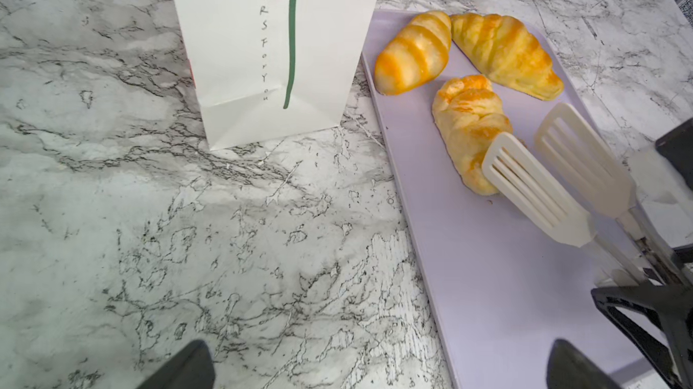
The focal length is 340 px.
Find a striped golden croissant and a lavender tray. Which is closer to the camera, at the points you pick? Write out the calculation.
Striped golden croissant: at (411, 61), depth ~ 33.0 cm
Lavender tray: at (510, 282), depth ~ 29.1 cm
Comparison: 29.1 < 33.0
Closer: lavender tray
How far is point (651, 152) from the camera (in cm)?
17.9
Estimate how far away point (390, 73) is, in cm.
32.6
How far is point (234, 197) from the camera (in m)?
0.259
